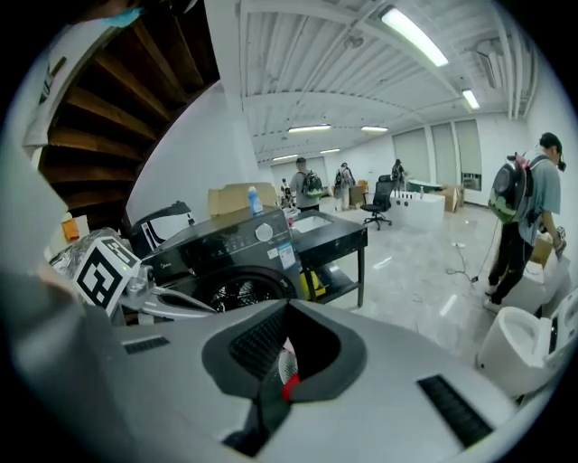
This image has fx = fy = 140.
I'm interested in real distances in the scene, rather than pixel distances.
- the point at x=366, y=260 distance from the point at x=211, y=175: 2.27m
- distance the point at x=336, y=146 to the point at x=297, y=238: 5.21m
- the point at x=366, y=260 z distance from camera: 1.77m
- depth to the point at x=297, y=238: 0.95m
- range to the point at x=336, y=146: 4.55m
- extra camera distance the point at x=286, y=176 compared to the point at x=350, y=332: 4.78m
